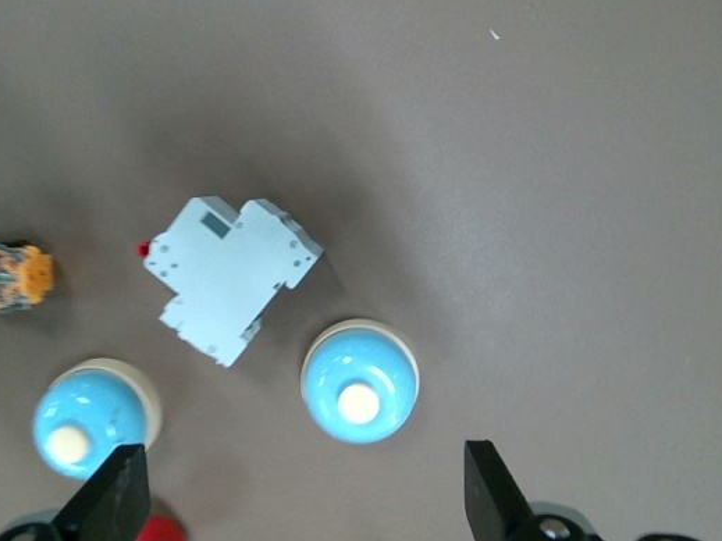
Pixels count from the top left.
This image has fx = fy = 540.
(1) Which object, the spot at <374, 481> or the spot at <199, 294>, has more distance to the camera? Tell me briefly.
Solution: The spot at <374, 481>.
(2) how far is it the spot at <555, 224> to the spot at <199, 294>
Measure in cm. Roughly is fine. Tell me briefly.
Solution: Around 19 cm.
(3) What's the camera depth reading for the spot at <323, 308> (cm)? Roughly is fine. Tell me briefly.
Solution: It's roughly 30 cm from the lens.
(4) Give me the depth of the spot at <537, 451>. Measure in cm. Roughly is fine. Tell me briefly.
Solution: The camera is 31 cm from the spot at <537, 451>.
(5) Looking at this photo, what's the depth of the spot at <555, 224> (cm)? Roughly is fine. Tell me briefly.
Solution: It's 29 cm away.
